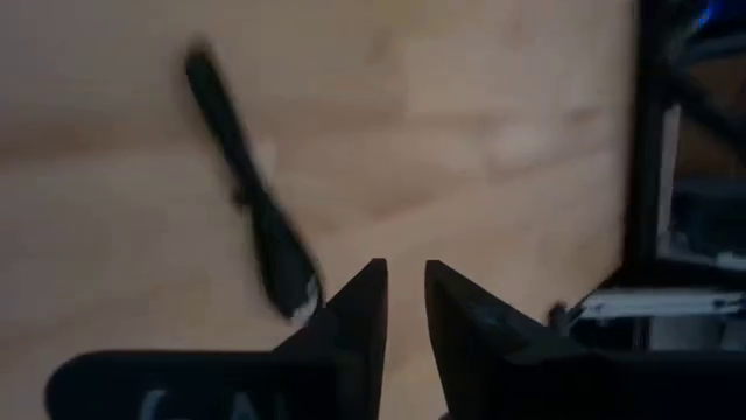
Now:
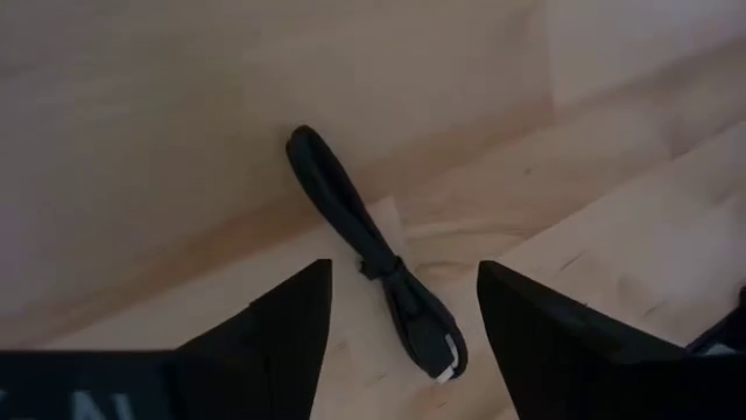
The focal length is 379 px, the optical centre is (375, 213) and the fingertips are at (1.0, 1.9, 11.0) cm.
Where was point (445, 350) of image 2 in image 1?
[302, 286]
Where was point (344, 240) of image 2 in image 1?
[227, 163]
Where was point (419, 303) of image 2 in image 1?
[285, 236]
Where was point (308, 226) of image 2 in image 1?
[193, 144]
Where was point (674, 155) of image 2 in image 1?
[491, 178]
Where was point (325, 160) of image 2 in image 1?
[218, 83]
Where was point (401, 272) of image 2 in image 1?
[269, 205]
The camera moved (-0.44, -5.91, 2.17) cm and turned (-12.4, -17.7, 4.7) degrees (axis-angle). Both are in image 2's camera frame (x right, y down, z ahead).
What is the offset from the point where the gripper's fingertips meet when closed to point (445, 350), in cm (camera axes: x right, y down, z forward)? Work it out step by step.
Same point in image 1: (302, 286)
Lens distortion: small
With the camera's turn undone = (302, 286) rotated by (12.4, 17.7, -4.7) degrees = (423, 203)
Shift in y = 203 - 350 = -147 px
Pixels from centre = 203 - 213 = -10 px
Depth = (focal length × move down - pixels from centre × move ahead) / shift = (379 × (-5.91) - (-10) × 2.17) / (-147) = (-2239.89 - (-21.7)) / (-147) = -2218.19 / (-147) = 15.1 cm
Right of the camera = (x - centre x) × depth / focal length = (445 - 375) × 15.1 / 379 = 2.8 cm
Down from the camera = (y - centre y) × depth / focal length = (350 - 213) × 15.1 / 379 = 5.5 cm
Offset = (right, down, depth) - fingertips = (2.8, 5.5, 15.1) - (1.0, 1.9, 11.0) = (1.8, 3.6, 4.1) cm
Between the fingers? no
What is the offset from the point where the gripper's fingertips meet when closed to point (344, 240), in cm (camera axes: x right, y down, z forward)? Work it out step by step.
Same point in image 1: (227, 163)
Lens distortion: small
With the camera's turn undone = (227, 163) rotated by (12.4, 17.7, -4.7) degrees = (341, 90)
Shift in y = 90 - 240 = -150 px
Pixels from centre = 90 - 213 = -123 px
Depth = (focal length × move down - pixels from centre × move ahead) / shift = (379 × (-5.91) - (-123) × 2.17) / (-150) = (-2239.89 - (-266.91)) / (-150) = -1972.98 / (-150) = 13.2 cm
Right of the camera = (x - centre x) × depth / focal length = (344 - 375) × 13.2 / 379 = -1.1 cm
Down from the camera = (y - centre y) × depth / focal length = (240 - 213) × 13.2 / 379 = 0.9 cm
Offset = (right, down, depth) - fingertips = (-1.1, 0.9, 13.2) - (1.0, 1.9, 11.0) = (-2.1, -1.0, 2.2) cm
Between the fingers? no
